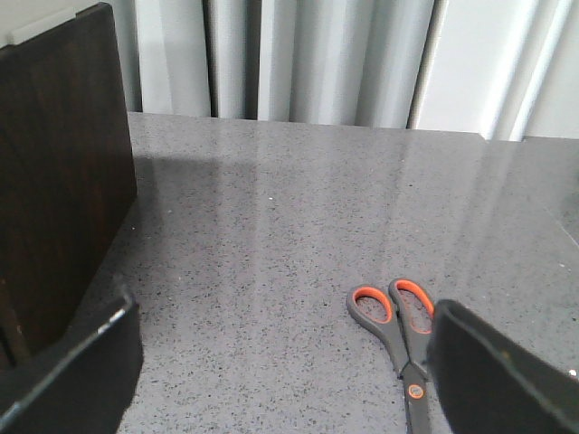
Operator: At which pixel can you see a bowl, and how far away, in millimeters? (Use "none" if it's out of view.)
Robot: none
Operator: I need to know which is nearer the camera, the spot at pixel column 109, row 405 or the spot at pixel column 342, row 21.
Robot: the spot at pixel column 109, row 405
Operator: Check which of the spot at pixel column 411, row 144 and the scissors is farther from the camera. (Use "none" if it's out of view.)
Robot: the spot at pixel column 411, row 144
